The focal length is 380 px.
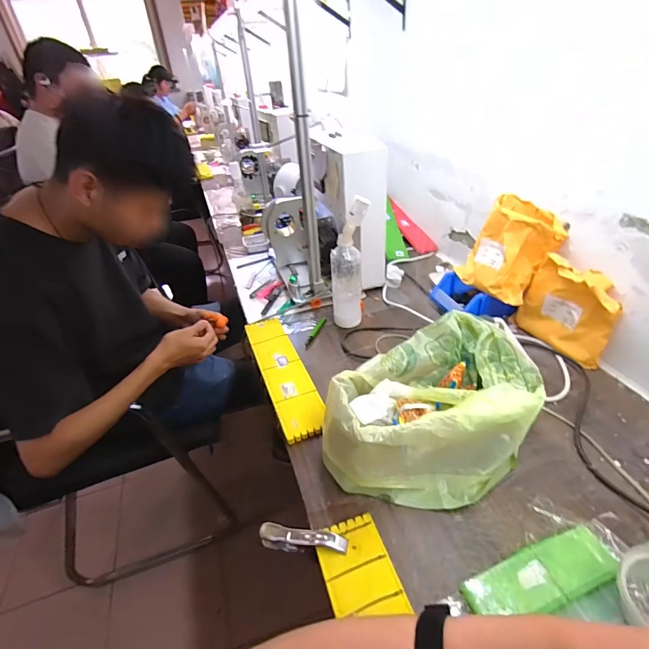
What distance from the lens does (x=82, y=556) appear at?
1.085 metres

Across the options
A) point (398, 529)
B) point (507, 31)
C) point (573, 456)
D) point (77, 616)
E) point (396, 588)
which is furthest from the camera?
point (77, 616)

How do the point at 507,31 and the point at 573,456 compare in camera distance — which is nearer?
the point at 573,456

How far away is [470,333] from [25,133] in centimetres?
168.8

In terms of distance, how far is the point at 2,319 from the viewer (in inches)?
24.57

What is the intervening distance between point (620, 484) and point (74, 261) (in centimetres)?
95.6

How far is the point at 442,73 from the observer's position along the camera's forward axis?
0.929m

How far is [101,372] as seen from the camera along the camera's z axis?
2.545ft

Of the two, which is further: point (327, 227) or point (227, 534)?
point (227, 534)

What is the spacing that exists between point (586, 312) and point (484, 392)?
0.296 m

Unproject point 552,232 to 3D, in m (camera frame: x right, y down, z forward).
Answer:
(0.427, -0.173, 0.710)

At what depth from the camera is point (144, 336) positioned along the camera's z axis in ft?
2.970

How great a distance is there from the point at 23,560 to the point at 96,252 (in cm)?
103.3

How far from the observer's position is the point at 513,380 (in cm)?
55.4

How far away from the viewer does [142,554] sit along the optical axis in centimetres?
118.1

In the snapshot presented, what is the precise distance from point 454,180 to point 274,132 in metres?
0.846

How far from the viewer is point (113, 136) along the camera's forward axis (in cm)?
55.1

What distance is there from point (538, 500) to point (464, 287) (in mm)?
494

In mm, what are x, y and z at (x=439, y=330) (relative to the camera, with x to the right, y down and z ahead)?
(195, 10, 639)

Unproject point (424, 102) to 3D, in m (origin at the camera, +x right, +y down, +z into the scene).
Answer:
(0.270, -0.597, 1.018)

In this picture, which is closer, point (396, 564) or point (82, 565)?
point (396, 564)

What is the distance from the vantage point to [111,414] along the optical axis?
27.01 inches

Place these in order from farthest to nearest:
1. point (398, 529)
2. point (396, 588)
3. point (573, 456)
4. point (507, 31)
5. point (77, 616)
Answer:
point (77, 616)
point (507, 31)
point (573, 456)
point (398, 529)
point (396, 588)
